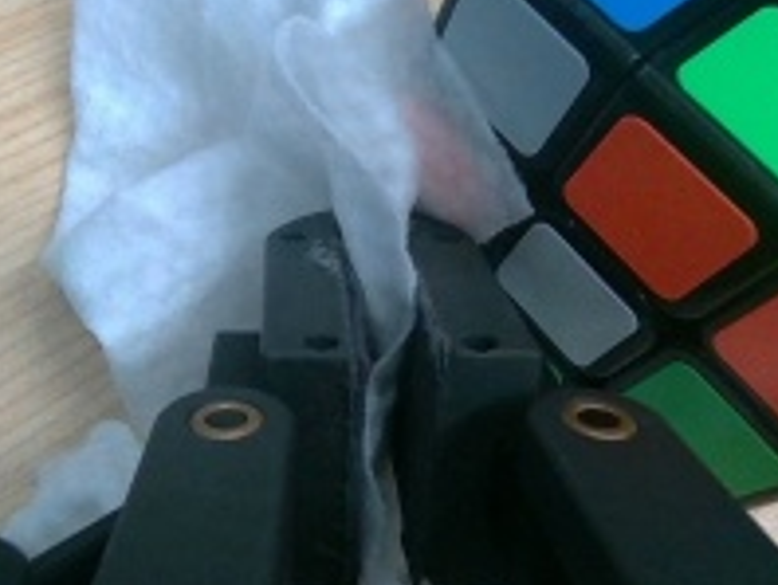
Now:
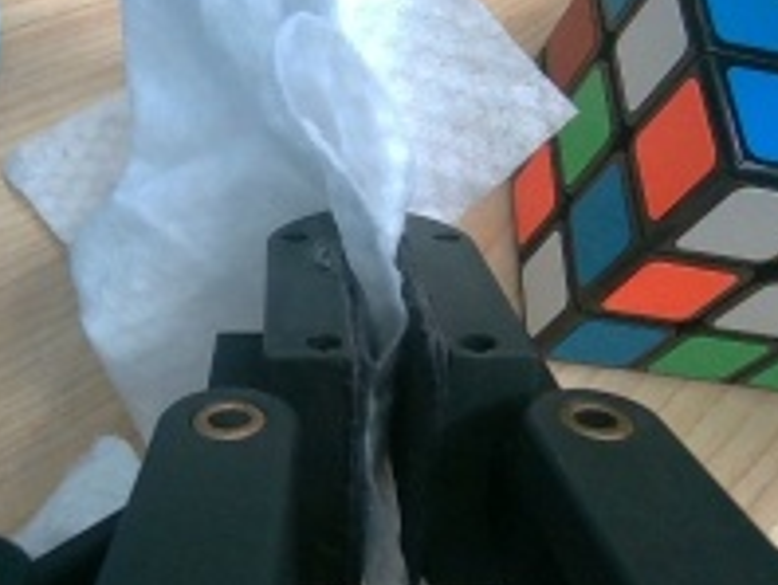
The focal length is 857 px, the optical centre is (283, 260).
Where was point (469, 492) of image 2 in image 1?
on the gripper
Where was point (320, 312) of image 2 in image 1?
on the gripper
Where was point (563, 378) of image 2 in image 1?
hidden
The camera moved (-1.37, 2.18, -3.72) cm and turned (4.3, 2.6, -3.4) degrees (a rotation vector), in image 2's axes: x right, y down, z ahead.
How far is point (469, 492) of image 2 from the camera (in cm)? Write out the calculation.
Same point in image 1: it moves with the camera, so can't triangulate
Depth by eye ≈ 6.5 cm
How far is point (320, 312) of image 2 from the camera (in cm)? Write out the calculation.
Same point in image 1: it moves with the camera, so can't triangulate
Depth by eye ≈ 6.9 cm
